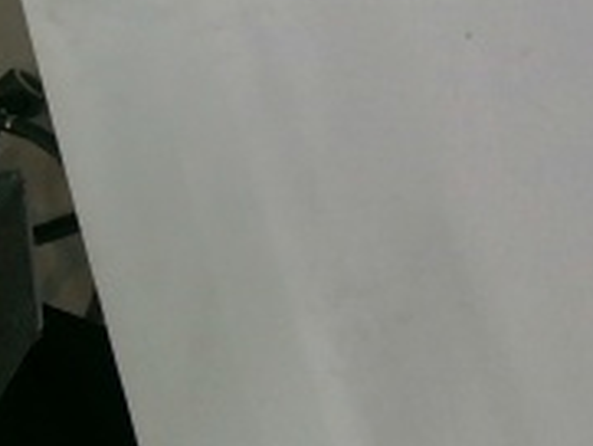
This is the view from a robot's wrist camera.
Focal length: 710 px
Say whether pixel (14, 273) sits closer to the lens than pixel (142, 365) does.
Answer:
yes
How far away from the viewer does pixel (443, 165) sit?
Answer:
20.2 cm
camera to the white sheet at (450, 172) distance pls
Answer:
20.2 cm
the depth at pixel (384, 47)?
Answer:
20.2 cm
Distance of pixel (329, 122) from the lens?
Answer:
20.5 cm
Checking: how far is pixel (194, 368) from my camera right now?
Answer:
21.3 cm
Kindly provide the distance between the white sheet at (450, 172) and pixel (142, 365).
Answer:
10.6 cm
Find the distance between pixel (443, 165) and pixel (571, 293).
Answer:
4.9 cm
